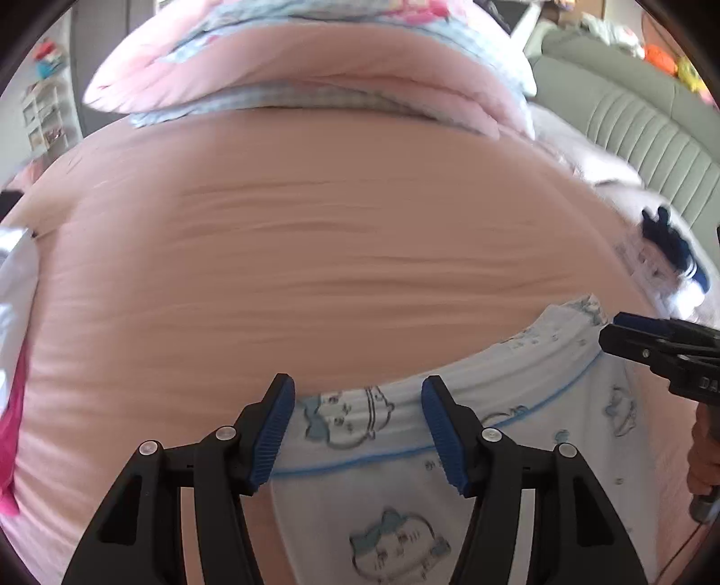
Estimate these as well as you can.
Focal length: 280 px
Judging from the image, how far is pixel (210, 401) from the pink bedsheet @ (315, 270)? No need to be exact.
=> 10cm.
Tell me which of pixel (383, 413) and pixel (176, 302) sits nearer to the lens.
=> Pixel (383, 413).
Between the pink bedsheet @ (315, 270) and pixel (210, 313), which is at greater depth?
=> The pink bedsheet @ (315, 270).
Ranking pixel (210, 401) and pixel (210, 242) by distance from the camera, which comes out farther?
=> Pixel (210, 242).
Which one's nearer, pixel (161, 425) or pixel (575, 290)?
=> Pixel (161, 425).
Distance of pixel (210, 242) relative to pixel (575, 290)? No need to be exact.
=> 31cm.
